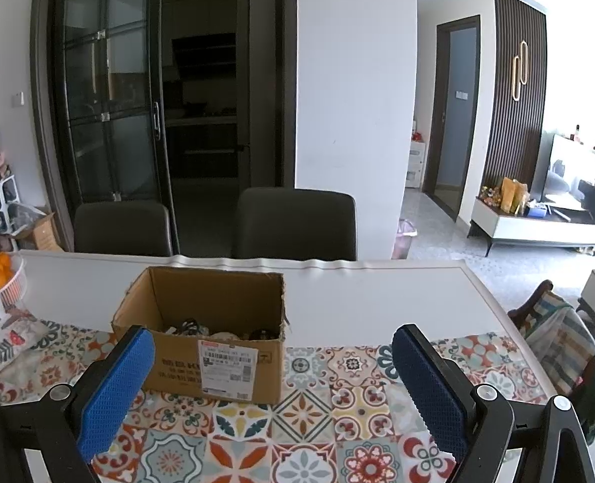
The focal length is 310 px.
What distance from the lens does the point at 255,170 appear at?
1765mm

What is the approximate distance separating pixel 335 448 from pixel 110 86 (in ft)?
6.241

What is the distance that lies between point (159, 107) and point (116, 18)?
643 mm

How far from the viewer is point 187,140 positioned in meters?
3.247

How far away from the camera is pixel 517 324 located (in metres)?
0.636

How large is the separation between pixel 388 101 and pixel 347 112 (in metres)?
0.227

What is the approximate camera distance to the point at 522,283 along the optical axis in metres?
1.995

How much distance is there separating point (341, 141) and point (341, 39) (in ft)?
1.726

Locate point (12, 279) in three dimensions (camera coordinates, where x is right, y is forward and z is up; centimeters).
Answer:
(-69.6, 51.1, -9.4)

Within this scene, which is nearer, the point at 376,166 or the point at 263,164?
the point at 376,166

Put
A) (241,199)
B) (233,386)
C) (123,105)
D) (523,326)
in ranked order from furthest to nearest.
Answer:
1. (123,105)
2. (241,199)
3. (523,326)
4. (233,386)

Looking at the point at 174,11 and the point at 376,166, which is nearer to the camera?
the point at 376,166

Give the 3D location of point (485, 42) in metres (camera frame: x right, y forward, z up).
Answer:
(1.736, 1.944, 1.767)

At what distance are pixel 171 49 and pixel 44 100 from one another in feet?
6.620

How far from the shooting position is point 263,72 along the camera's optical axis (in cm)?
149.6

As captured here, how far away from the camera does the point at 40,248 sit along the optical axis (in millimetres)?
1488

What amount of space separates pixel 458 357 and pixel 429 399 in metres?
0.542

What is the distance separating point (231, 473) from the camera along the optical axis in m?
0.321

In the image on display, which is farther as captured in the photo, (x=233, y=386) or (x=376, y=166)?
(x=376, y=166)

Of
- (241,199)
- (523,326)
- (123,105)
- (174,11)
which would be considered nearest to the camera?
(523,326)

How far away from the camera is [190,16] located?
2612 mm

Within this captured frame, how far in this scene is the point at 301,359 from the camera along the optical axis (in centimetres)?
51.9

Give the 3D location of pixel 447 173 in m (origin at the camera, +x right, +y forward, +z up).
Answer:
(1.949, 3.575, 0.862)
